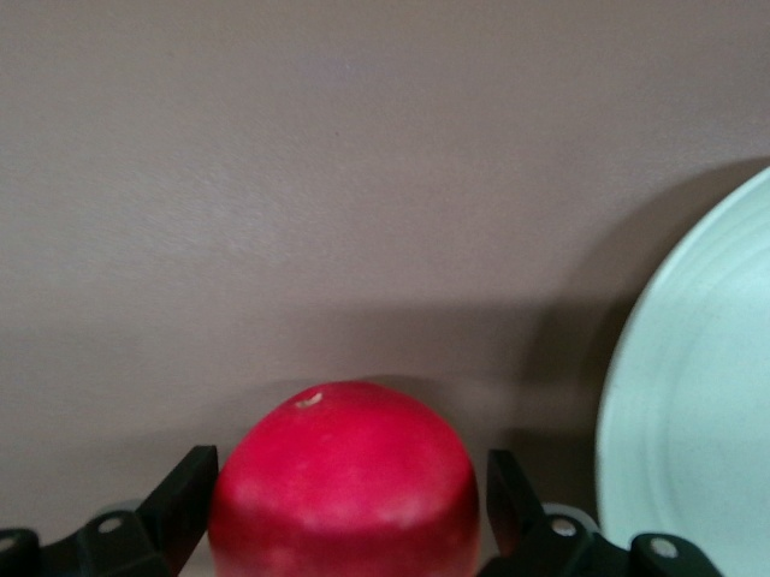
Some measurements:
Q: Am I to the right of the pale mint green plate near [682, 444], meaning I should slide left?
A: no
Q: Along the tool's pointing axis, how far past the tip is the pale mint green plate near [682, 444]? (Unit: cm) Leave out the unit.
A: 0.6
